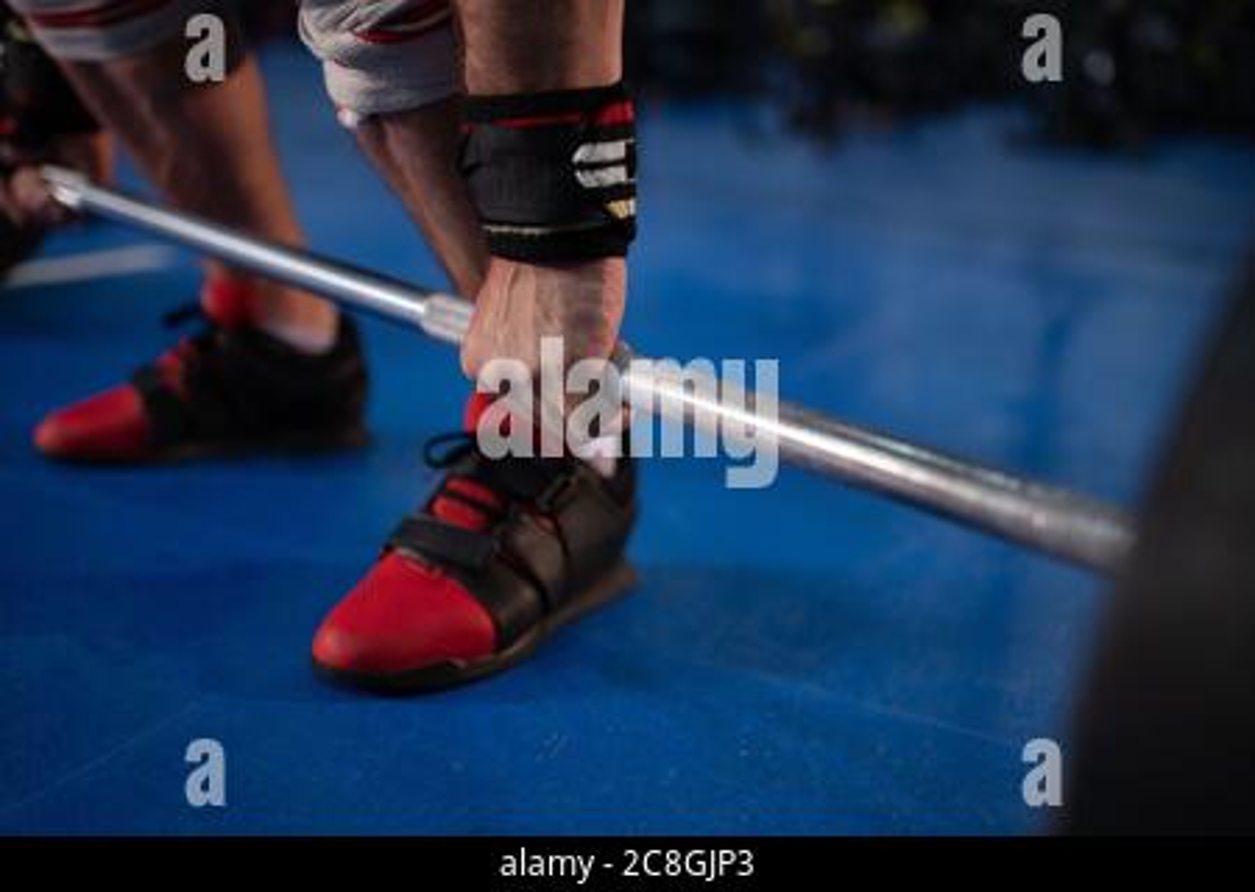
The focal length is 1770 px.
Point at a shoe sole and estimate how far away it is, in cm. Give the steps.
Position in the image: (497, 659)
Endpoints: (338, 684), (634, 583)
Size in the image = sqrt((634 - 338)^2 + (684 - 583)^2) = 313 px
Real size: about 21.6 cm
Distance from the camera = focal length * real size / size in the image = 1770 * 21.6 / 313 = 122.1 cm
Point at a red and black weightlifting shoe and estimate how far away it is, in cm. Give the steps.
Position in the image: (221, 397)
Endpoints: (37, 430), (363, 369)
Size in the image = sqrt((363 - 37)^2 + (430 - 369)^2) = 332 px
Real size: about 27.4 cm
Distance from the camera = focal length * real size / size in the image = 1770 * 27.4 / 332 = 146.1 cm
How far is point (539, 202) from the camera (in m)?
0.960
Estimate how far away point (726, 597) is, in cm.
125.8
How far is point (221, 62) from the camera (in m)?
1.348
